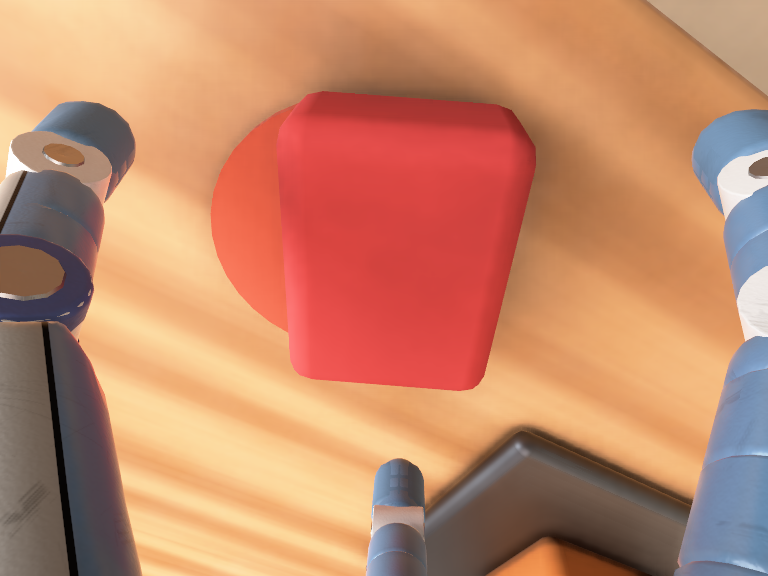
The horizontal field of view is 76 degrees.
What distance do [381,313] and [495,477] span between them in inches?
4.80

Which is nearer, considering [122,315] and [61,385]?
[61,385]

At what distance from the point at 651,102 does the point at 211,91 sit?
0.400ft

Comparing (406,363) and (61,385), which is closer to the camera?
(61,385)

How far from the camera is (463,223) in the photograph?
0.11 m

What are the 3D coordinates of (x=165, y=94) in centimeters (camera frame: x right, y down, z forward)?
(-6.2, -5.5, 14.0)

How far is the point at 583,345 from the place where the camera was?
0.604 feet

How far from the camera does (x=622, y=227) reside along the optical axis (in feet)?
0.51

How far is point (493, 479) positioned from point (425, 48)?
17.2 cm

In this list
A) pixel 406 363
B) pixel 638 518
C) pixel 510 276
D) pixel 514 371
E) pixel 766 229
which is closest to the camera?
pixel 766 229

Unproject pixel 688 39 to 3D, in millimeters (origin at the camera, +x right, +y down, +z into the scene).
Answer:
(83, -68, 134)

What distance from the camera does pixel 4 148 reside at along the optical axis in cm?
15.1

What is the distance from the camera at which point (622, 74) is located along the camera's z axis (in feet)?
0.43

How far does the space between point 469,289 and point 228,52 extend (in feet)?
0.30

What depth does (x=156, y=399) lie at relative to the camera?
0.21 metres

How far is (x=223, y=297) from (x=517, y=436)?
0.432 ft

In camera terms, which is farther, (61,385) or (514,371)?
(514,371)

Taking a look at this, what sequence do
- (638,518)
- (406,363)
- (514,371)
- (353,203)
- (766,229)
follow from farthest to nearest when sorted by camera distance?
(638,518), (514,371), (406,363), (353,203), (766,229)

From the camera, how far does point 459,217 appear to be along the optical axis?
0.11 meters

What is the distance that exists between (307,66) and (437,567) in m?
0.24

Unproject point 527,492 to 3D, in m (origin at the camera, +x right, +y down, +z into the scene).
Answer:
(0.063, 0.090, 0.216)

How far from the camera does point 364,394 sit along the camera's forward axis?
0.673 ft

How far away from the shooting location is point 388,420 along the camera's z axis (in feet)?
0.70
